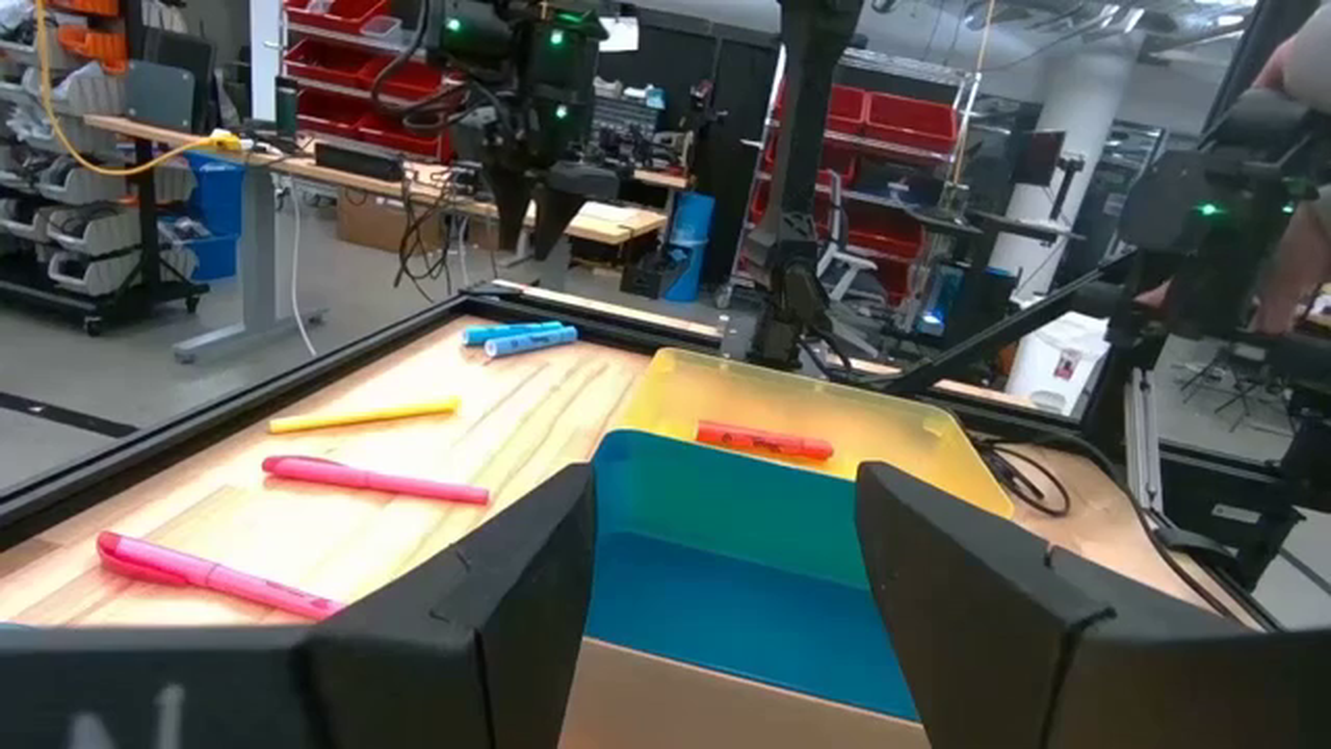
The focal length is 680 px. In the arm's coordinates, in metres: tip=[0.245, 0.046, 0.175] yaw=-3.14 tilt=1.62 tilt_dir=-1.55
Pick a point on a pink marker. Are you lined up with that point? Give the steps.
Pink marker: at (136, 558)
Where the gripper would land if lowered straight down: below the picture
Error right in the picture: about -0.239 m
Error up in the picture: about 0.178 m
Picture right, in the arm's axes = (cos(yaw), sin(yaw)) = (cos(-3.14), sin(-3.14)) = (-1.000, -0.002)
Picture up, in the arm's axes = (-sin(yaw), cos(yaw)) = (0.002, -1.000)
Move = error right * picture right + error up * picture up = -0.239 * (-1.000, -0.002) + 0.178 * (0.002, -1.000) = (0.239, -0.178) m
Target = tip + move = (0.245, 0.046) + (0.239, -0.178) = (0.484, -0.132) m
Length of the move = sqrt(0.239^2 + (-0.178)^2) = 0.298 m
Lined up (within 0.02 m)? 0.298 >= 0.02, so no
